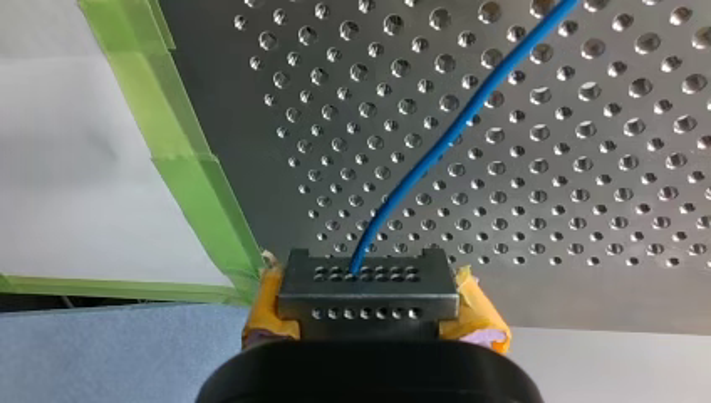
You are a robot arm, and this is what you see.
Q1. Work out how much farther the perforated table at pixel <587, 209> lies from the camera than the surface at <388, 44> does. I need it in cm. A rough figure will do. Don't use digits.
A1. Four centimetres.

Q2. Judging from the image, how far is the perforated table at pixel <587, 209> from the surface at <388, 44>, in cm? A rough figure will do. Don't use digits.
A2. Fourteen centimetres.

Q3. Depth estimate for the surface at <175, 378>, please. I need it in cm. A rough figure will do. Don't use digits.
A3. Forty-eight centimetres.

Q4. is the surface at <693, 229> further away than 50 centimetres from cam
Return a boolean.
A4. False

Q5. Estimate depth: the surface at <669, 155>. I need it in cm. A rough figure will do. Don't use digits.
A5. Twenty-four centimetres.

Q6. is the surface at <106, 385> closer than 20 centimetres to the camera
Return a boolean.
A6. False

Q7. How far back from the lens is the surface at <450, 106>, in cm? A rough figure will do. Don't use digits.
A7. Twenty-five centimetres.

